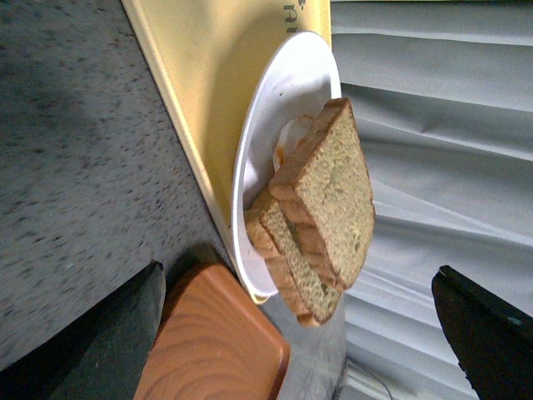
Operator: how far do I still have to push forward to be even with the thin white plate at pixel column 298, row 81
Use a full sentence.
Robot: The axial distance from the jaws to the thin white plate at pixel column 298, row 81 is 0.205m.
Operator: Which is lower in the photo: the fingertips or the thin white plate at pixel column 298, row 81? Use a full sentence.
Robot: The fingertips are lower in the photo.
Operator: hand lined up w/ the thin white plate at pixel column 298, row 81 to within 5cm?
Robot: Yes.
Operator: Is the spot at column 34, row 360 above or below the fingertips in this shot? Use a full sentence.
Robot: In the shot, the spot at column 34, row 360 is below the fingertips.
